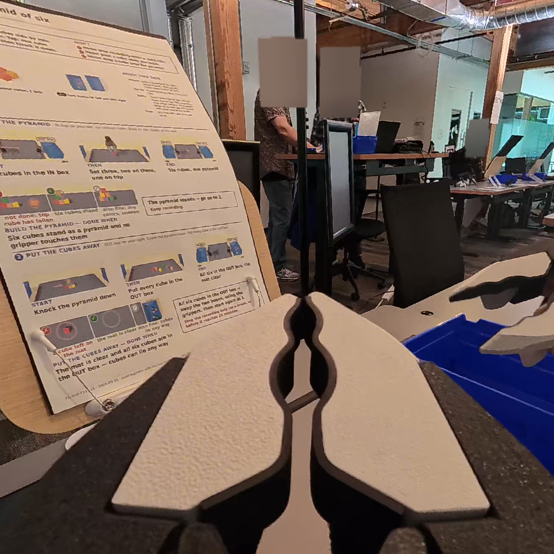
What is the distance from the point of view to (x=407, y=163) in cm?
301.8

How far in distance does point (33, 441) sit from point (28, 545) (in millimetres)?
1951

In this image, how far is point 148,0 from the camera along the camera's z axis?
3822 millimetres

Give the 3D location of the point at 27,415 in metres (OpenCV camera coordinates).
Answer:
(-0.220, 0.129, 0.364)

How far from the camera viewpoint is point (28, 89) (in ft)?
1.454

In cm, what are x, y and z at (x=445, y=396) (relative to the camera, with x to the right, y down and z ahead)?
(3.7, 2.7, 8.1)

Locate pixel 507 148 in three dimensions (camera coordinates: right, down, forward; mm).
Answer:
(2445, -1303, 4122)

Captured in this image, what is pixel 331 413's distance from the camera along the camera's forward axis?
0.255 feet

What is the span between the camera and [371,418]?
0.076 meters

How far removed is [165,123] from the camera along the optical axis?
20.63 inches

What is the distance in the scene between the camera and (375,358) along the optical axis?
3.69 inches

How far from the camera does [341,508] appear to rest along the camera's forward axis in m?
0.066

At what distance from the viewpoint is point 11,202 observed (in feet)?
1.286
